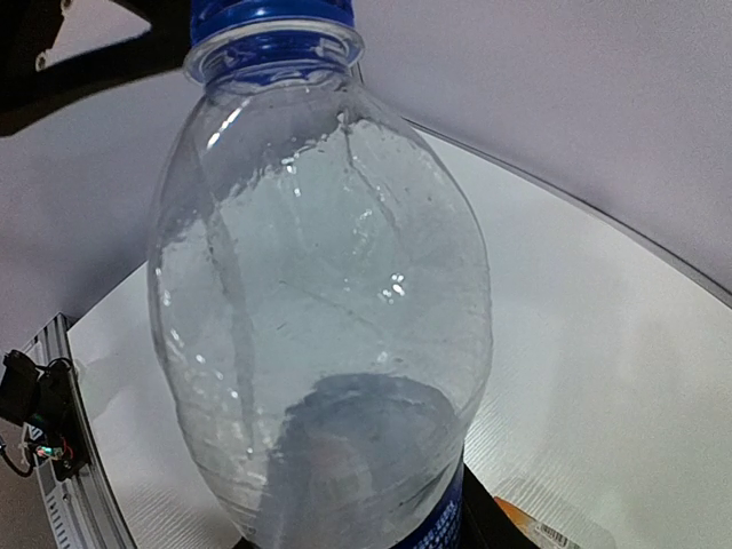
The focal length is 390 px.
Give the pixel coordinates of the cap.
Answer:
(269, 13)

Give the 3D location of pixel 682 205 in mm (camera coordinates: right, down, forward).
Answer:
(435, -94, 396)

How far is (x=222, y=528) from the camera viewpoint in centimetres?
33.0

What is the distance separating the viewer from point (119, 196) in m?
0.558

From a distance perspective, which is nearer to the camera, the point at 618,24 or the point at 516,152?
the point at 618,24

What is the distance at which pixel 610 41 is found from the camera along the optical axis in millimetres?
333

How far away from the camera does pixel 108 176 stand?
52.8 cm

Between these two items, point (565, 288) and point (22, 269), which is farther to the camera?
point (22, 269)

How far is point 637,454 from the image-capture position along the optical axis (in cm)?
28.2

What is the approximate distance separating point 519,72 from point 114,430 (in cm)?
72.9

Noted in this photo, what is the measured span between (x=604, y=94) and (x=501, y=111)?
173 mm

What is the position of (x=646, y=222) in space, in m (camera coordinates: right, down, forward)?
(0.399, -0.073, 0.438)

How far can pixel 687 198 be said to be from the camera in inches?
15.06

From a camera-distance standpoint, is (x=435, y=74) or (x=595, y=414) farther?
(x=435, y=74)

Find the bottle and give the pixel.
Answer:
[319,299]

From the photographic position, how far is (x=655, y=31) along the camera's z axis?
280 millimetres

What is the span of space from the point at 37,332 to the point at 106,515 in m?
0.407

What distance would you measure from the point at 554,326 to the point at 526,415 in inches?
4.15

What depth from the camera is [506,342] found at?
39.2cm
